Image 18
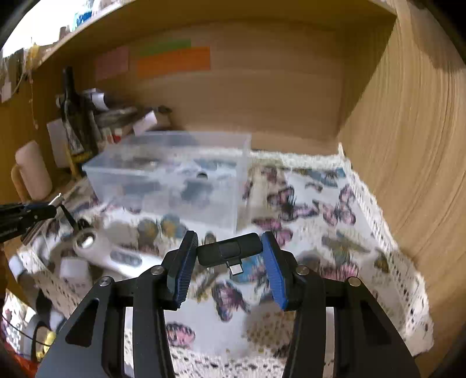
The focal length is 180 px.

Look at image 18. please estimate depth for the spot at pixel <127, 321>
Looks like 11.2 centimetres.
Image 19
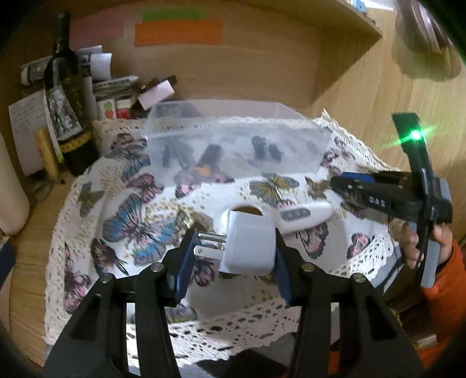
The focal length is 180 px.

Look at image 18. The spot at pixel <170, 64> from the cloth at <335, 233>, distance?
Approximately 49.3 centimetres.
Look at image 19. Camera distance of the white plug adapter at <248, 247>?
It's about 8.8 centimetres away.
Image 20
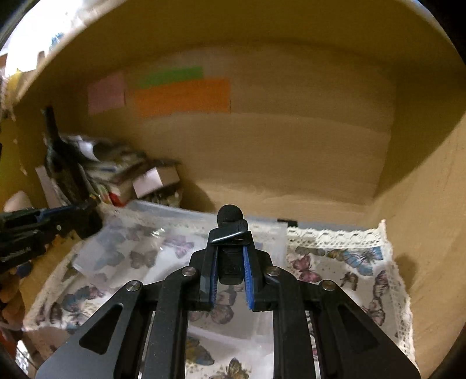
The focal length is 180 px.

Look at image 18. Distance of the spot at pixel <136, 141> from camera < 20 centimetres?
no
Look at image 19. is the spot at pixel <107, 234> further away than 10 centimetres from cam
yes
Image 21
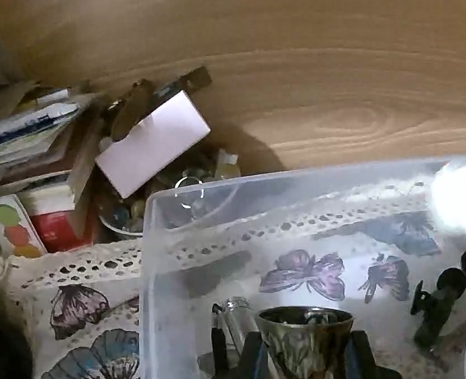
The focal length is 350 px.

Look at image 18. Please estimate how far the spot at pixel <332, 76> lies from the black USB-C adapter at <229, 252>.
Around 43.6 centimetres.
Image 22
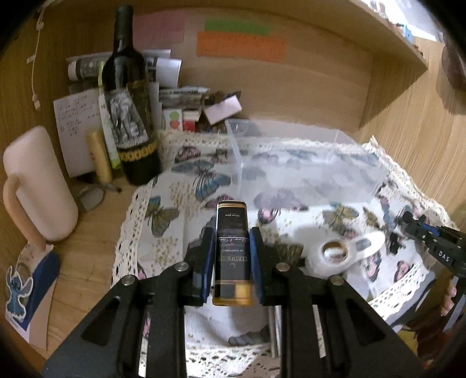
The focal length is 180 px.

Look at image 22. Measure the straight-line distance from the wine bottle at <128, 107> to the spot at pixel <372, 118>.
Just about 63.0 centimetres.
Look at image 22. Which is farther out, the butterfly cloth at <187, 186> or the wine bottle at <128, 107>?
The more distant is the butterfly cloth.
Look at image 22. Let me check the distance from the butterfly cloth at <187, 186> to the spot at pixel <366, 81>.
About 60.7 centimetres.
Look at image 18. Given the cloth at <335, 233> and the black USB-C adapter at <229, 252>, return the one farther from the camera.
The cloth is the farther one.
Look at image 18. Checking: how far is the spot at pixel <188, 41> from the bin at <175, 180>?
About 36.6 centimetres apart.
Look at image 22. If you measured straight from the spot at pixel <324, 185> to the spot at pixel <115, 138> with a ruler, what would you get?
30.5 centimetres or so.
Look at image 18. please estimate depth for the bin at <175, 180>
That's 19.8 centimetres.
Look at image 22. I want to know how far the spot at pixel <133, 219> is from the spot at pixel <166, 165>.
Roughly 13.2 centimetres in a straight line.
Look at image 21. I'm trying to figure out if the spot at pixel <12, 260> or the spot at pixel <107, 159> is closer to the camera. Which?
Pretty sure it's the spot at pixel <12, 260>.
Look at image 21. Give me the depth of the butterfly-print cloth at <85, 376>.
It's 16.1 centimetres away.
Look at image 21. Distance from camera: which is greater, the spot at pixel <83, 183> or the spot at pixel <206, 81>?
I'd go with the spot at pixel <206, 81>.
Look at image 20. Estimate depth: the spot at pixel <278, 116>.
The spot at pixel <278, 116> sits about 27.8 centimetres away.
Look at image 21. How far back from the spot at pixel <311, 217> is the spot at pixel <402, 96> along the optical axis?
My estimate is 4.9 centimetres.
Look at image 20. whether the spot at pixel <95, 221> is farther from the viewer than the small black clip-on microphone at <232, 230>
yes
